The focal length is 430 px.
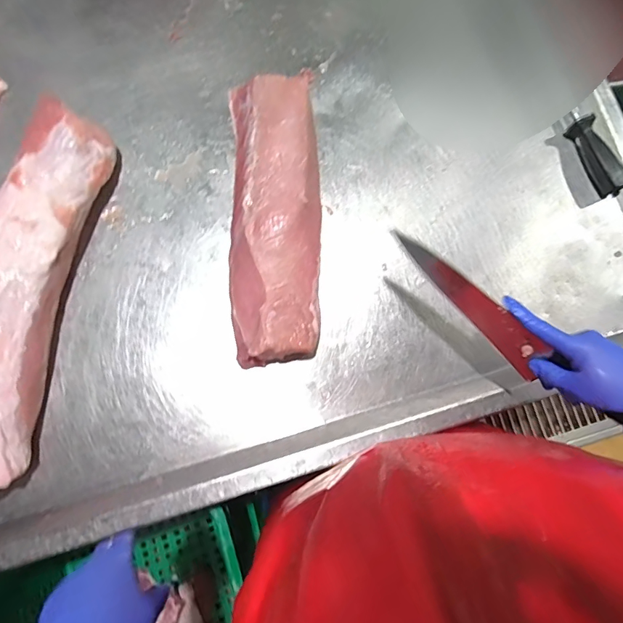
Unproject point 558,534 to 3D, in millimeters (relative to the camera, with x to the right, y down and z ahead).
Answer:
(136, 123, 236)

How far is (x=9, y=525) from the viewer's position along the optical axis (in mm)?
527

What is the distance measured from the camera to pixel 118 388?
22.56 inches

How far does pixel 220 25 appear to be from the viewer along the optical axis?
2.248 ft

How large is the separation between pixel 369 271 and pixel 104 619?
485mm

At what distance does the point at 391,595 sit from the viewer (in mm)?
246

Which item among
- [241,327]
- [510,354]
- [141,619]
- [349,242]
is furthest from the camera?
[349,242]

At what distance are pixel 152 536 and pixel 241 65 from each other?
88.8 centimetres

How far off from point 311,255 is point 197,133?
0.879 feet

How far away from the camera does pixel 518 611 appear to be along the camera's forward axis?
20.9cm

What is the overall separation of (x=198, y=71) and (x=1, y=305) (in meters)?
0.441

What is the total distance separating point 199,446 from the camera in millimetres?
562

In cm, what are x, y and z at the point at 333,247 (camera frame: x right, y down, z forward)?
(3.2, -9.3, 62.2)

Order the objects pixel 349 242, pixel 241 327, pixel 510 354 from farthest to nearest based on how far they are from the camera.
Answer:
pixel 349 242, pixel 241 327, pixel 510 354

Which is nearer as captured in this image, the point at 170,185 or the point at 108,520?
the point at 108,520

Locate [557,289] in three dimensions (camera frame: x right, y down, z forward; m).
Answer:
(0.369, -0.033, 0.643)

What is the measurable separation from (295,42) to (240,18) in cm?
9.9

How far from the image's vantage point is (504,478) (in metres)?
0.303

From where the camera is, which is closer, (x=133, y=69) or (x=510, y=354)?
(x=510, y=354)

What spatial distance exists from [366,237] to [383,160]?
0.131 m

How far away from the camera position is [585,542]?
0.224 m

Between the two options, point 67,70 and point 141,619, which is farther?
point 67,70

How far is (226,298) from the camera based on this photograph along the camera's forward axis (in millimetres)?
607
